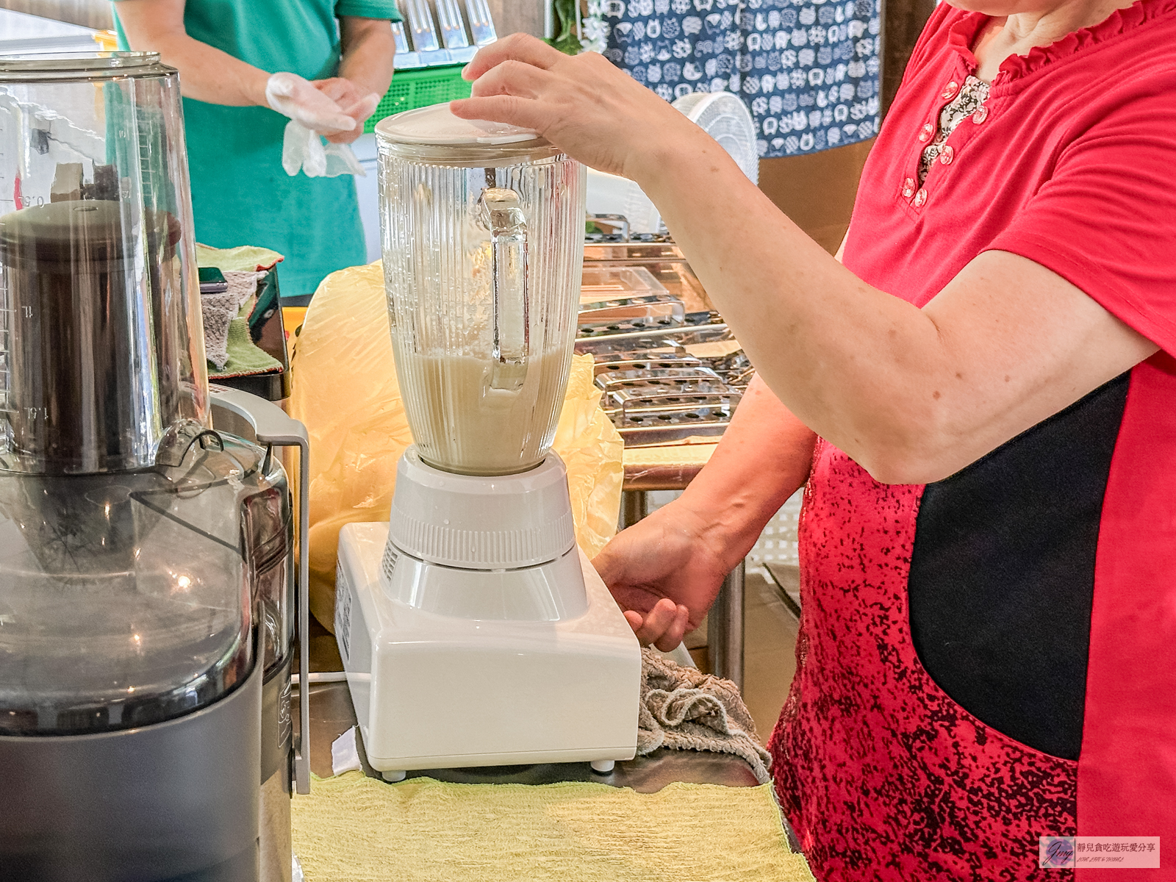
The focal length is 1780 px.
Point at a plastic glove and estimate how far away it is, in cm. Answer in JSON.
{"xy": [306, 105], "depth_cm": 209.9}
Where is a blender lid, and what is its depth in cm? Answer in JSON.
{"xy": [450, 129], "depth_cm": 106.2}
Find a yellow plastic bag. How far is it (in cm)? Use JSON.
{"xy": [381, 432], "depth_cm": 137.7}
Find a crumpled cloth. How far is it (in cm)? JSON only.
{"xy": [695, 714], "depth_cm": 114.9}
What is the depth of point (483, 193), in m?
1.083
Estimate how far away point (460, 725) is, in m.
1.089
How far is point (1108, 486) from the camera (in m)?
1.128
